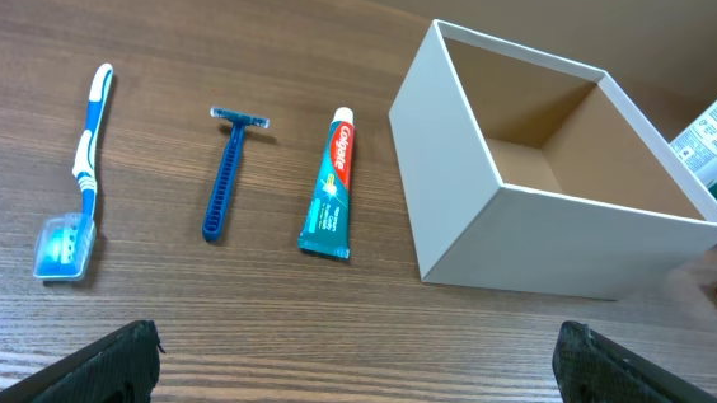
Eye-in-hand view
Depth to the spot at x=294, y=226, please. Report lengths in centimeters. Return JSON.
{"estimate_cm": 28.4}

Give the depth of the spot at x=648, y=80 relative to the camera. Report lengths in centimeters. Return JSON.
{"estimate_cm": 72.7}

Can you estimate how far the spot at x=247, y=54 is from the spot at x=331, y=324 in centimeters? Return JSON.
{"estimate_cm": 28.0}

From where the camera sits, does the spot at x=109, y=170 lie nearer than the spot at x=407, y=136? Return JSON.
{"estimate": true}

